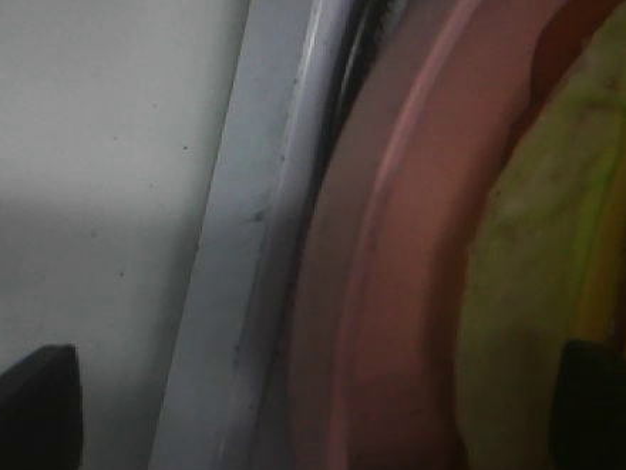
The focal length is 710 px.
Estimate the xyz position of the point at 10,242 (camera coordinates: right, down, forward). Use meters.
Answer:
(-0.068, 0.002, 0.162)

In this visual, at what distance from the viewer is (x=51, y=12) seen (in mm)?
157

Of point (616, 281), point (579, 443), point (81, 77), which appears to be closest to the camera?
point (579, 443)

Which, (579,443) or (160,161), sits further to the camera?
(160,161)

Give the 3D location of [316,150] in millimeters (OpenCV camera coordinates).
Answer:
(1, -17, 143)

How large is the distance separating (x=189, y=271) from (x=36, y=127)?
0.052 meters

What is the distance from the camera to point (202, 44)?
0.580 feet

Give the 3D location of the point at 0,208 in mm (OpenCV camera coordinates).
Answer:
(-69, -6, 159)

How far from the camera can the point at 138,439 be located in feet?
0.616

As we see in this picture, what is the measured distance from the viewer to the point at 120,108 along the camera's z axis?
169 mm

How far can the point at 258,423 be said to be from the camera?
0.495 feet

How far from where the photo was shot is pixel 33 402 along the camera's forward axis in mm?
100

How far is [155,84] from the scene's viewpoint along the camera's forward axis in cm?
17.2

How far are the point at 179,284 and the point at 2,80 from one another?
0.212 ft

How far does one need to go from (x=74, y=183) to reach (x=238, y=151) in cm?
4.2

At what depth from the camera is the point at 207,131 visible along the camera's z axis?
0.182 m

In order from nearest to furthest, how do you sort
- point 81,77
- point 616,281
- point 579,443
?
point 579,443 → point 616,281 → point 81,77

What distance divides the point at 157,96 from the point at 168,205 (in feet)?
0.090

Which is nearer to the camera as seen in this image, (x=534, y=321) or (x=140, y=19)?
(x=534, y=321)

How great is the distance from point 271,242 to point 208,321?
25 millimetres

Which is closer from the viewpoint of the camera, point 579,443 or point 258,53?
point 579,443

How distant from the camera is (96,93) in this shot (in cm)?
16.5

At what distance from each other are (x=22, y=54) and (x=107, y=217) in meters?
0.041
